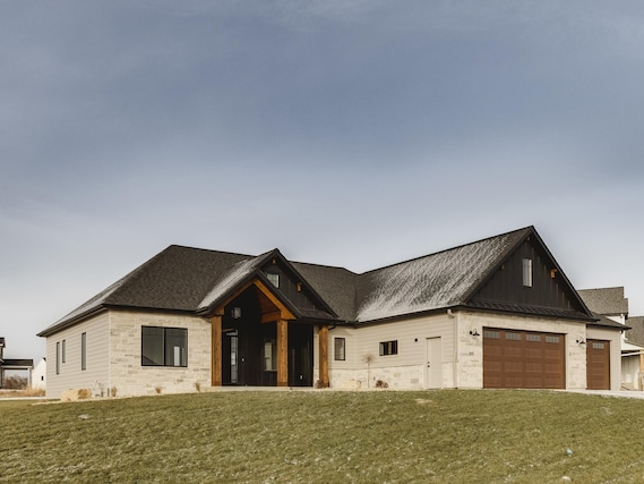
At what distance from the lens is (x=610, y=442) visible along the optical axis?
17.6 metres

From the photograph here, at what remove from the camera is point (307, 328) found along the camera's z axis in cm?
3563

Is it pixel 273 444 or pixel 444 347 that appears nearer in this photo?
pixel 273 444

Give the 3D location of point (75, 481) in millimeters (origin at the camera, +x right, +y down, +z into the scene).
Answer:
(-5158, 4994, 17031)

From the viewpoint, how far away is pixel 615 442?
57.9ft

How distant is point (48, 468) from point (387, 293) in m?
21.2

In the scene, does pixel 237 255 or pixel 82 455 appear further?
pixel 237 255

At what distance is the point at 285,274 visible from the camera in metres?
33.9

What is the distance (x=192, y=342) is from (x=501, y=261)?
12.5m

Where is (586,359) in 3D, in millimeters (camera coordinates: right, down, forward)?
(11869, 5278, 36236)

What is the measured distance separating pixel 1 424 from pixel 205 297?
10.7 m

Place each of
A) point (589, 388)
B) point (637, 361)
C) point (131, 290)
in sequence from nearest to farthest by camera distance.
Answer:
point (131, 290) → point (589, 388) → point (637, 361)

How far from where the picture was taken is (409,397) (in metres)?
24.5

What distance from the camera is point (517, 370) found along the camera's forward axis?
32035 millimetres

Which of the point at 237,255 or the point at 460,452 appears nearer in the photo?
the point at 460,452

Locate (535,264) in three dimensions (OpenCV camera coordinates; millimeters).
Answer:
(8961, 951, 33896)

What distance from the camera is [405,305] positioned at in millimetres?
33961

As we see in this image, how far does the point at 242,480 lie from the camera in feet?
54.3

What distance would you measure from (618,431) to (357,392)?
9637 mm

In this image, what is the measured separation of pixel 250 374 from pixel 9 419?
1192 cm

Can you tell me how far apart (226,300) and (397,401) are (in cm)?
953

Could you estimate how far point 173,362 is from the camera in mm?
30474

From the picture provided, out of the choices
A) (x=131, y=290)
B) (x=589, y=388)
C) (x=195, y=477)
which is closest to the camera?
(x=195, y=477)
